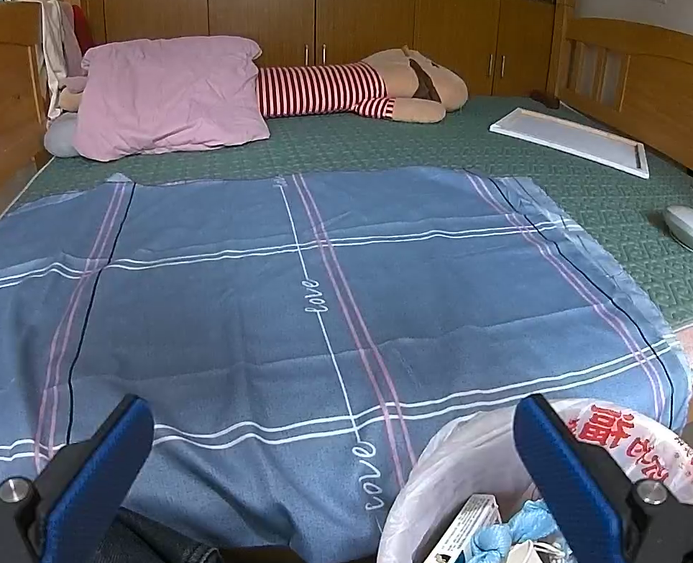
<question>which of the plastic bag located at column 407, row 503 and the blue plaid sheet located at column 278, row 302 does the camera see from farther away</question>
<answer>the blue plaid sheet</answer>
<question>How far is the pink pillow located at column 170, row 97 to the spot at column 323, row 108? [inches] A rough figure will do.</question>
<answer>Around 18 in, point to point.</answer>
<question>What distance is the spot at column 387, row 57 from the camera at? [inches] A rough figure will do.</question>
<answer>Looks like 51 in.</answer>
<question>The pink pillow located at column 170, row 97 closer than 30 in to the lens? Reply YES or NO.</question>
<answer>NO.</answer>
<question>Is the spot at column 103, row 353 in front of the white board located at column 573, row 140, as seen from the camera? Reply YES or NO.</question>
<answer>YES.</answer>
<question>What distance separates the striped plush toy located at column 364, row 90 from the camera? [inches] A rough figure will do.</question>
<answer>Its depth is about 49 in.</answer>
